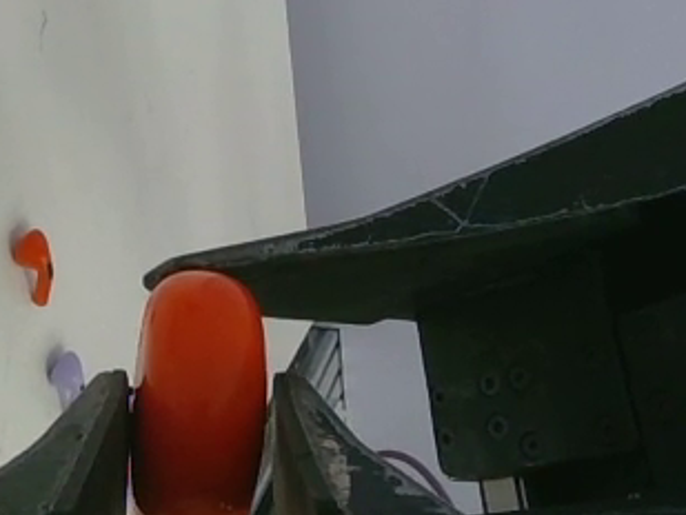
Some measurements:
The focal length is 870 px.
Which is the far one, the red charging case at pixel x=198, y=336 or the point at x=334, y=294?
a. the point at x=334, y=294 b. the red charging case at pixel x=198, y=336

a

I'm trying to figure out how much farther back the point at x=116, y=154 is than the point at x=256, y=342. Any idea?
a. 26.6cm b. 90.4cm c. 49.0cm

a

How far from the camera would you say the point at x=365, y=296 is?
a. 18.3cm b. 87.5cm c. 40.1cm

a

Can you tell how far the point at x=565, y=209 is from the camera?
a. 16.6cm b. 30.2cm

a

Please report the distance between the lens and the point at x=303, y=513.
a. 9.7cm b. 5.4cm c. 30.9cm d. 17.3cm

a

